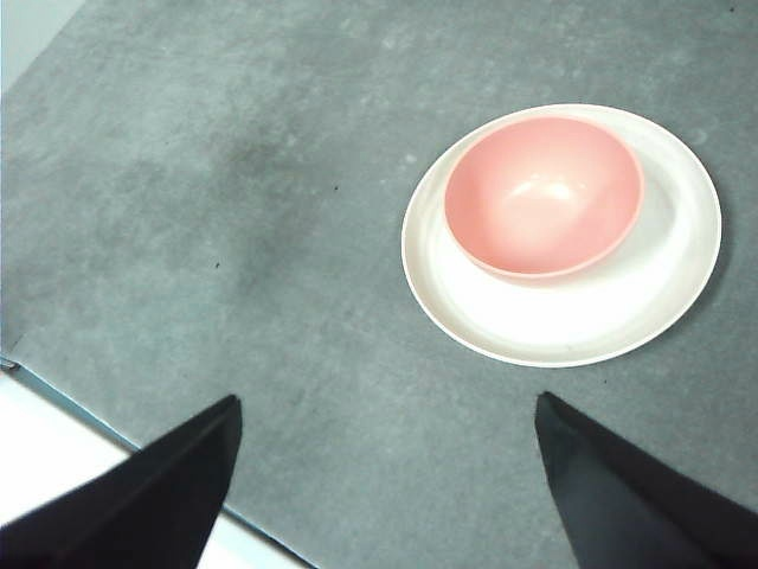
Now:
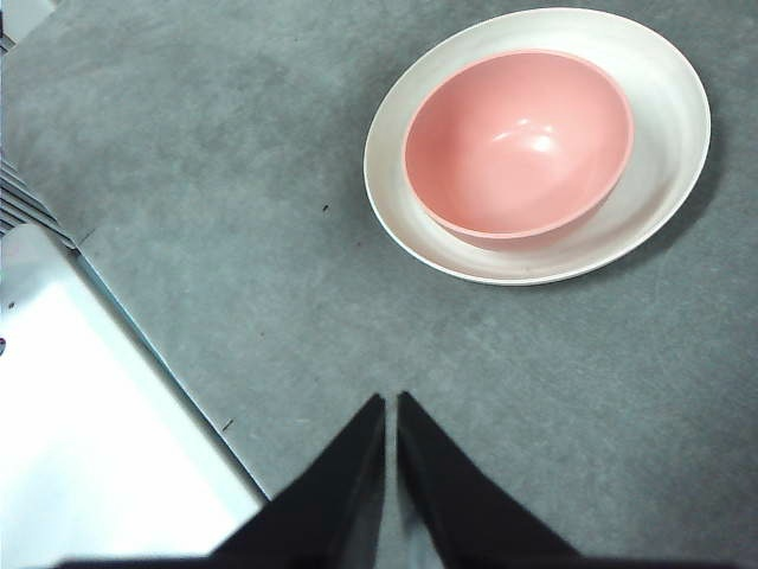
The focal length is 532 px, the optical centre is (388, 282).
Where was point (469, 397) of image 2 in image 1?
[354, 371]
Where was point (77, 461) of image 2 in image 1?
hidden
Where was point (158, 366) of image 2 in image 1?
[101, 430]
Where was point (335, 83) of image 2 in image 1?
[206, 169]
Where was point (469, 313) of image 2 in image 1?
[343, 312]
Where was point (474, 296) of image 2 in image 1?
[344, 299]
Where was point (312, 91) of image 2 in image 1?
[188, 180]
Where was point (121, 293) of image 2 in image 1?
[56, 381]
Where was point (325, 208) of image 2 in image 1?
[217, 265]
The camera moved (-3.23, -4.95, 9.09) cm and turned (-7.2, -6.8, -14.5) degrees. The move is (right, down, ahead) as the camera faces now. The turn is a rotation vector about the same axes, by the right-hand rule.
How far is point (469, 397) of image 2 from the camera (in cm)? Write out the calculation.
In image 1: (354, 371)
Lens distortion: small
With the camera's turn undone = (354, 371) rotated by (7.2, 6.8, 14.5) degrees = (404, 301)
Parallax in y = 301 - 397 = -96 px
Pixels from centre = 301 - 282 = 19 px
Depth = (focal length × move down - pixels from centre × move ahead) / parallax = (532 × (-4.95) - 19 × 9.09) / (-96) = (-2633.4 - 172.71) / (-96) = -2806.11 / (-96) = 29.2 cm
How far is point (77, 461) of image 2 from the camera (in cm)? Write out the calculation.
In image 1: hidden, so can't triangulate
Estimated depth ≈ 35.2 cm
